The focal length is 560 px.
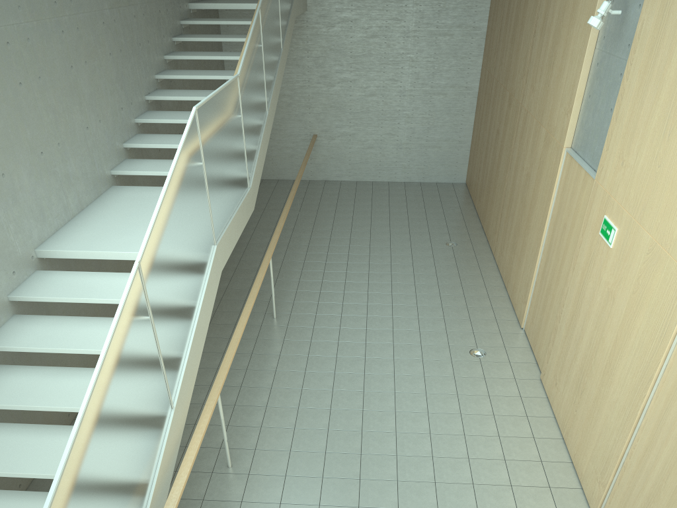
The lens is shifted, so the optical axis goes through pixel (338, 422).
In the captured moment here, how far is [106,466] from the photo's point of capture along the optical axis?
2829 millimetres

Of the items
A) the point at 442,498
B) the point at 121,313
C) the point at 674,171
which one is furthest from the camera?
the point at 442,498

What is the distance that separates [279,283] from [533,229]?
11.0 feet

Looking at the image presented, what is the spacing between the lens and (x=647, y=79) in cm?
389

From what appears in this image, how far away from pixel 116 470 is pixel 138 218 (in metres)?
3.30

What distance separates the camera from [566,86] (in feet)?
18.2

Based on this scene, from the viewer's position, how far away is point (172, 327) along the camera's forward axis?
371cm

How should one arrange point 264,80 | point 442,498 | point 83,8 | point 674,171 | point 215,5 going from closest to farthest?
point 674,171 < point 442,498 < point 83,8 < point 264,80 < point 215,5

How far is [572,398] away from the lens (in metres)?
5.05

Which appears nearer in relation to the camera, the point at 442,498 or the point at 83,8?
the point at 442,498

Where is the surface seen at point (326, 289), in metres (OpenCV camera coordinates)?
(-0.17, -1.81, 7.68)

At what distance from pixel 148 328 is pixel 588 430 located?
3538 mm

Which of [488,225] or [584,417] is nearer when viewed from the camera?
[584,417]

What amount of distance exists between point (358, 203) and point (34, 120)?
6.65m

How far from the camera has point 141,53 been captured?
6.73m

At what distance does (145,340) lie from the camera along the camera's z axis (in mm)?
3272

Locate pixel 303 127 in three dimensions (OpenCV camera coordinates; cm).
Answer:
(-68, -573, 1094)

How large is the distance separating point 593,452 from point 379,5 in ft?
29.8

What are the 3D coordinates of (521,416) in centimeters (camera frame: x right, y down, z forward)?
(180, -6, 553)

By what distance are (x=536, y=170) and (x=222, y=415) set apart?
4686 millimetres

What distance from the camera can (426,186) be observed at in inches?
441

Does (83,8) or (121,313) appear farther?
(83,8)

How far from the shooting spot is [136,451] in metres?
3.20
